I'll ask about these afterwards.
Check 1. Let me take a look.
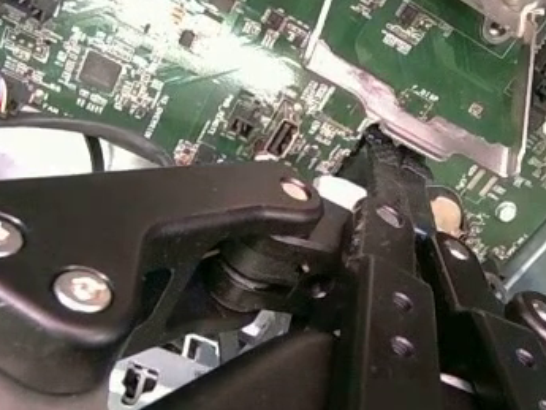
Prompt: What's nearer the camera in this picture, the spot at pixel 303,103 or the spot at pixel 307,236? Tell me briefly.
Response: The spot at pixel 307,236, I think.

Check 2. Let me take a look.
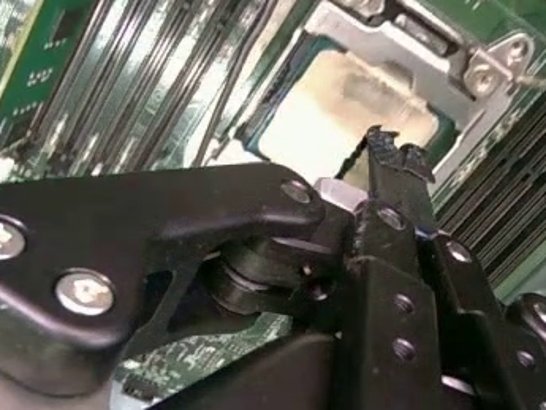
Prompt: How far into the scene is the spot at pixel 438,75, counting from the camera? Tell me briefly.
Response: Its depth is about 17.4 centimeters.

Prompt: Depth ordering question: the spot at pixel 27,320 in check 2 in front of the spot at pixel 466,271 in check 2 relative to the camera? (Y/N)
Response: Y

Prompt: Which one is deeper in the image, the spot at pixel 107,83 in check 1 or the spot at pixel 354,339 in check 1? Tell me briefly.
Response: The spot at pixel 107,83 in check 1 lies farther out.

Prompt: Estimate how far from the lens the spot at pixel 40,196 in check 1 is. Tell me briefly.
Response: Somewhere near 8.3 centimeters.

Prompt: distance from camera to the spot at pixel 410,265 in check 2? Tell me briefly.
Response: Close to 11.1 centimeters.

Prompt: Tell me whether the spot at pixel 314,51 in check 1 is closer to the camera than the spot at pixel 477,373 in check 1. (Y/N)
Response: N

